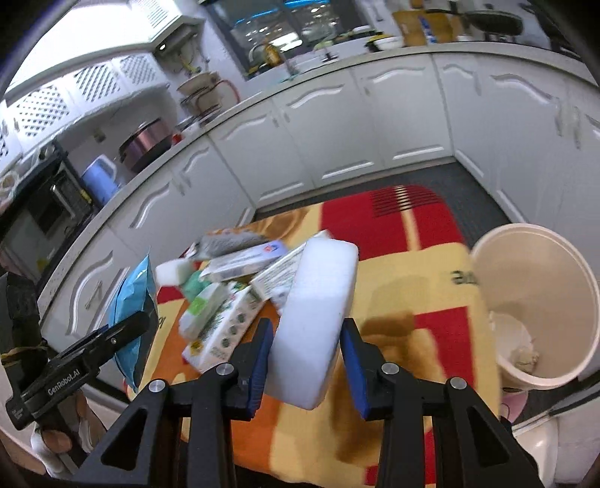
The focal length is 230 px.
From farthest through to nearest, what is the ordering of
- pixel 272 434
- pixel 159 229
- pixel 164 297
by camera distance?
pixel 159 229, pixel 164 297, pixel 272 434

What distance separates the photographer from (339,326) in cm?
10.6

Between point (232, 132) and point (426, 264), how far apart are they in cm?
135.1

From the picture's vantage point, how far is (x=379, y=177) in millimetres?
1315

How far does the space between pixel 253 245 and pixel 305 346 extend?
0.268 meters

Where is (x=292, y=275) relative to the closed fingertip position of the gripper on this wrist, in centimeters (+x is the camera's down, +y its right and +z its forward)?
(-2.7, -1.1, 13.2)

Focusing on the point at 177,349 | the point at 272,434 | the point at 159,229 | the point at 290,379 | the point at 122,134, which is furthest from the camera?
the point at 122,134

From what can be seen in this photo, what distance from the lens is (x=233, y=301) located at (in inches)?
10.43

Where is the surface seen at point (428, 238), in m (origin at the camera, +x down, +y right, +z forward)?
(-0.034, 0.152, 0.249)

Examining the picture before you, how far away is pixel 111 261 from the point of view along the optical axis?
1.961 ft

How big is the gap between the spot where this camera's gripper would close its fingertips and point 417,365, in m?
0.117

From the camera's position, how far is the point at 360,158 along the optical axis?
123.9 cm

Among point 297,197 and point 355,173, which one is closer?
point 355,173

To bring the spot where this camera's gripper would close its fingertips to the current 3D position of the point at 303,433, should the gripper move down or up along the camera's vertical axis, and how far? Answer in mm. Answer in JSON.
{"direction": "down", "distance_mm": 112}

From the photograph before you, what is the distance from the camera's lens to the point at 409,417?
0.051m

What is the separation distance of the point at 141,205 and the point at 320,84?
40.77 inches

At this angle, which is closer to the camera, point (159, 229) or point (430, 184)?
point (159, 229)

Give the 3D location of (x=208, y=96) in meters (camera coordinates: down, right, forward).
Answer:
(-1.387, -0.763, 1.397)

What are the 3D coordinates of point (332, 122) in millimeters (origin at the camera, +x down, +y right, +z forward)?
(-793, 168, 1089)

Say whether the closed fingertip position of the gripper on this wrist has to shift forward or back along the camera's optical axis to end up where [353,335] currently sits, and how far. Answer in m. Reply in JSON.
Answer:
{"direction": "back", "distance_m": 0.029}

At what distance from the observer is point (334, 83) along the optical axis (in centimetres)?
91.3

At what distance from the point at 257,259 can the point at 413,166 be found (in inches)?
52.04

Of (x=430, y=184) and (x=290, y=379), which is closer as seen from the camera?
(x=290, y=379)

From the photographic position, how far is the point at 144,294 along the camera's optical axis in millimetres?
151

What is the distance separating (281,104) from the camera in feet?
3.382

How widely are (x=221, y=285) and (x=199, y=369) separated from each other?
105 mm

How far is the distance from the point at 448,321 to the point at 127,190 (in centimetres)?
99.1
